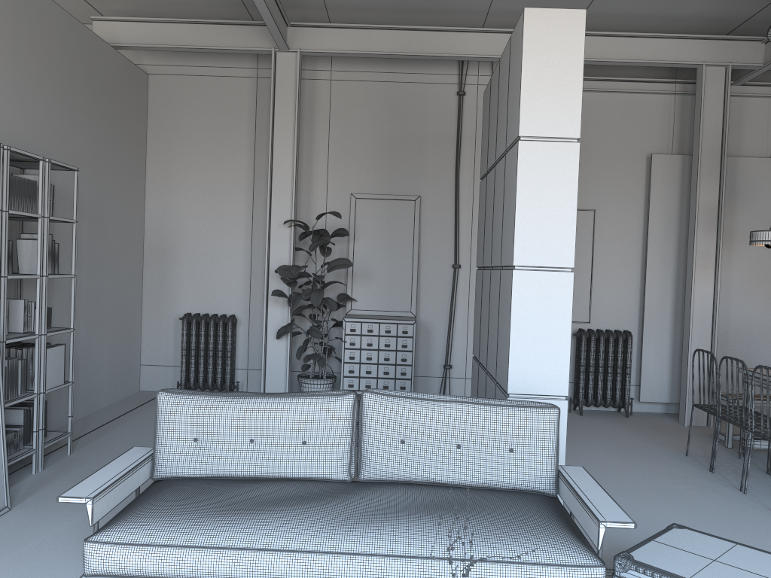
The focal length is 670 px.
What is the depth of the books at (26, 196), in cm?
484.6
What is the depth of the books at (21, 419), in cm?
495.4
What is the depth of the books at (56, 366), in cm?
502.5
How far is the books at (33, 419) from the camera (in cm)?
510.1
